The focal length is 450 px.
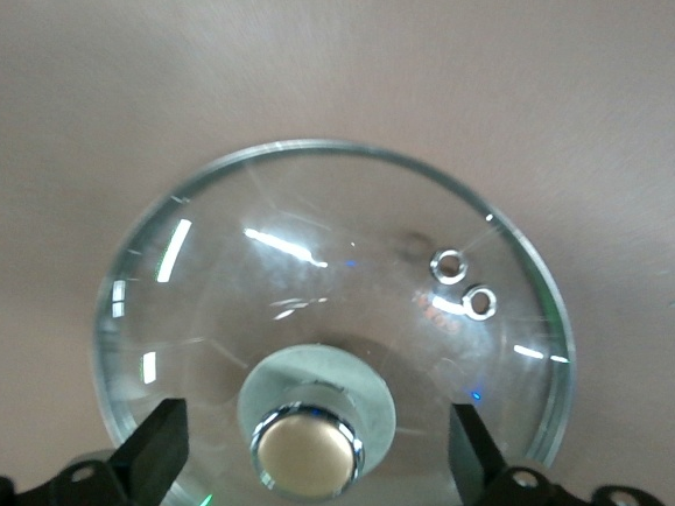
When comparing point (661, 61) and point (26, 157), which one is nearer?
point (661, 61)

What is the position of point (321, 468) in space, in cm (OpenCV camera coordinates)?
(-0.6, 8.3, 17.4)

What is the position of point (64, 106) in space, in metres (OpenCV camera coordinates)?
(-0.129, -0.069, 0.216)

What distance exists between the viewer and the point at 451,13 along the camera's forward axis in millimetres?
189

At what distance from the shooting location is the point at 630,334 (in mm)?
214

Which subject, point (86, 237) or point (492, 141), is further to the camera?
point (86, 237)

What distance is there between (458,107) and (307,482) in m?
0.17

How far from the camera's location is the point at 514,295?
0.21 m

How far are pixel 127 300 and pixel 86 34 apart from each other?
12.7cm

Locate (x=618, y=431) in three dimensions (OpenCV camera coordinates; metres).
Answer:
(0.144, 0.092, 0.226)

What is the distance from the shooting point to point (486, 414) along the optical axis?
23.0 centimetres

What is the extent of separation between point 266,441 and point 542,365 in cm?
13.9

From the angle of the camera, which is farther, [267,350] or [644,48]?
[267,350]

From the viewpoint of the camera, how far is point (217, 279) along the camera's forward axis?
22.7 cm

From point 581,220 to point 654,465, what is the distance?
5.45 inches

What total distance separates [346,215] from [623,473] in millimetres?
199

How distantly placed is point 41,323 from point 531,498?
0.25 meters

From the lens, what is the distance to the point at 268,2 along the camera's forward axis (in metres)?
0.20

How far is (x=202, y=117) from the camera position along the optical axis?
0.21m

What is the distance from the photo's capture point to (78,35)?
0.21 meters

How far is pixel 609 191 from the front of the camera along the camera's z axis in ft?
0.66
